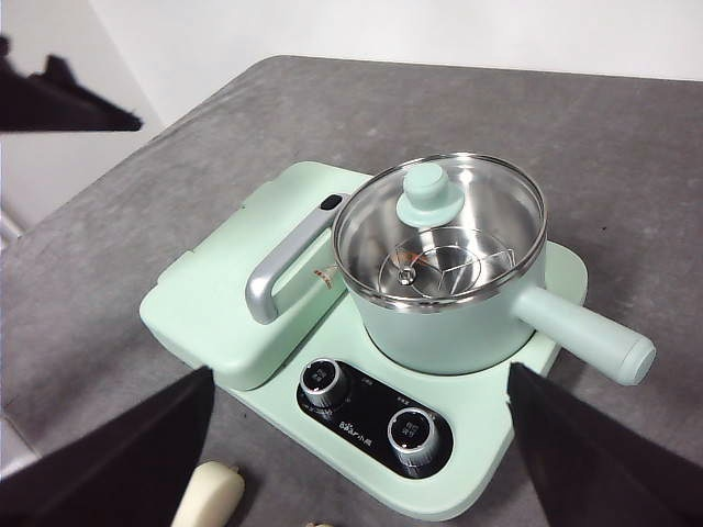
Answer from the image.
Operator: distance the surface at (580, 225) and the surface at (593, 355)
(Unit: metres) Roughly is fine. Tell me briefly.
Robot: As the crow flies, the surface at (580, 225) to the surface at (593, 355) is 0.26 m.
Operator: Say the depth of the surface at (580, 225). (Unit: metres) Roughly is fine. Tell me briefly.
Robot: Measured from the camera, the surface at (580, 225) is 0.52 m away.
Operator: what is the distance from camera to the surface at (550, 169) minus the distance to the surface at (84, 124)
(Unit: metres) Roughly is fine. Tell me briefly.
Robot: The difference in camera distance, the surface at (550, 169) minus the surface at (84, 124), is 0.29 m.
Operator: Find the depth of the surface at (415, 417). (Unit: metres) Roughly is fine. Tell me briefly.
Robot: The estimated depth of the surface at (415, 417) from the camera is 0.34 m.
